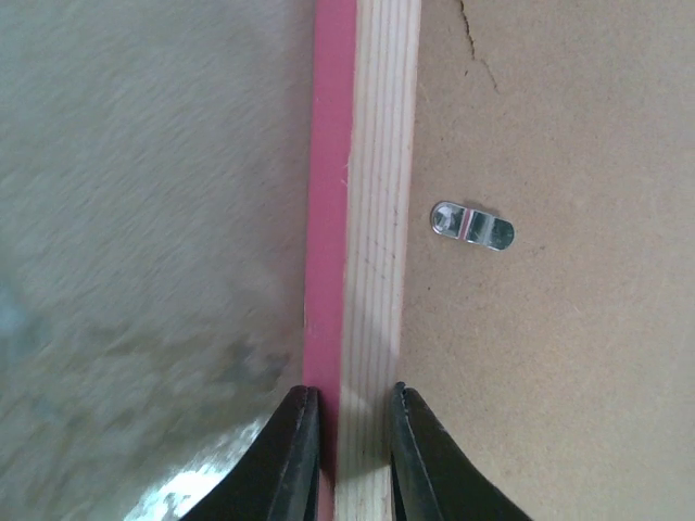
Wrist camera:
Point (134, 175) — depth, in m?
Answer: 0.079 meters
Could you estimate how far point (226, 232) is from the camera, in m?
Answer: 0.089 meters
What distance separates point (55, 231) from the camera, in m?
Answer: 0.074 meters
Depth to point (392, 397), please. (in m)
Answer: 0.087 meters
